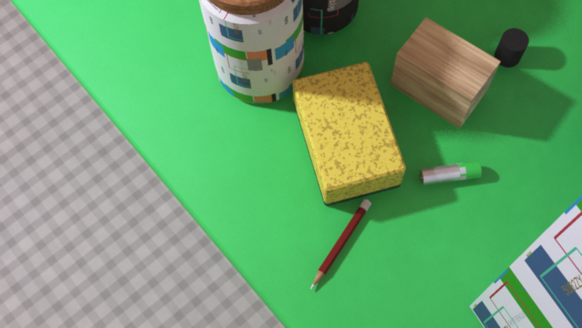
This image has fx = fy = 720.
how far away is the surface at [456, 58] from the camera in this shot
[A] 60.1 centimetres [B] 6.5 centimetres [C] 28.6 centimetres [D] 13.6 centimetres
[A] 60.1 centimetres

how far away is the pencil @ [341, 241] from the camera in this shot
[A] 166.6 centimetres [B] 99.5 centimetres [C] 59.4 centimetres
[C] 59.4 centimetres

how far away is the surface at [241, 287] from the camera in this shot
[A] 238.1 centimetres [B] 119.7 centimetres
[B] 119.7 centimetres

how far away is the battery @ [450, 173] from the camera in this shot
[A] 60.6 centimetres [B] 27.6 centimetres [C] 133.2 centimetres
[A] 60.6 centimetres

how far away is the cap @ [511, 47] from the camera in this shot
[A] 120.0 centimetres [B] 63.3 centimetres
[B] 63.3 centimetres

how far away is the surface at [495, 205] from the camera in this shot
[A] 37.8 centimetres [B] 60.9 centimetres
[B] 60.9 centimetres

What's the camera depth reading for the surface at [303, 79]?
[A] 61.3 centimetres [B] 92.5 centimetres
[A] 61.3 centimetres

